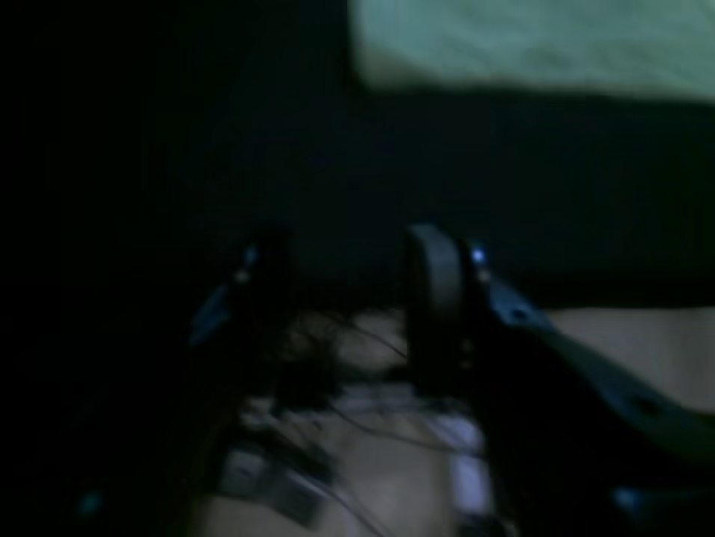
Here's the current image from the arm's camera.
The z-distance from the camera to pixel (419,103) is 7 in.
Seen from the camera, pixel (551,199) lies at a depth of 7 in.
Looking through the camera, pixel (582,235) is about 7 in away.
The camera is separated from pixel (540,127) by 8 in.
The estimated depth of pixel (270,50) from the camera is 7 in.
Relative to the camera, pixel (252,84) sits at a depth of 7 in.
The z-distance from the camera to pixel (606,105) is 8 in.
